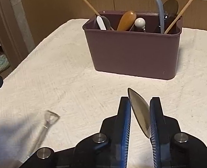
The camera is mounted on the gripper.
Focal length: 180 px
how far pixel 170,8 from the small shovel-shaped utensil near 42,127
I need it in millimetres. About 327 mm
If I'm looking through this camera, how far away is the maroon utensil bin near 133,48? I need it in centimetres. About 32.6 cm
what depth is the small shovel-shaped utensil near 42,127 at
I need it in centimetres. About 31.7 cm
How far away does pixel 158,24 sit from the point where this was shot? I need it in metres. About 0.344 m
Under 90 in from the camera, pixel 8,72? Yep
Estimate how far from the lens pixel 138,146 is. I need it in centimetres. About 26.1 cm
